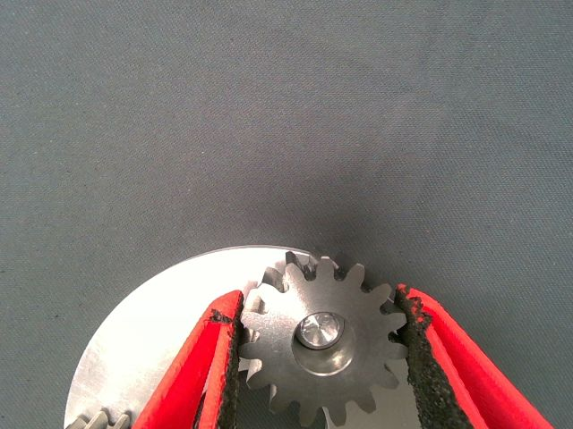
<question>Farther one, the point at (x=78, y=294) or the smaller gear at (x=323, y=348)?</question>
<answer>The point at (x=78, y=294)</answer>
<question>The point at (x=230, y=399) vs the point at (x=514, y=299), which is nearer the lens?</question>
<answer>The point at (x=230, y=399)</answer>
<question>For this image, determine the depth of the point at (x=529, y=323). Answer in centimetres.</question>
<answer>About 13 centimetres</answer>
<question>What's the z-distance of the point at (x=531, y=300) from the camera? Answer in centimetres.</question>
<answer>About 13 centimetres</answer>
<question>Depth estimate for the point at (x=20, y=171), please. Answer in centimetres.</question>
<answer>About 11 centimetres</answer>
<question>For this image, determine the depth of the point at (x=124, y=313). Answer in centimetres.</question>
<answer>About 11 centimetres</answer>
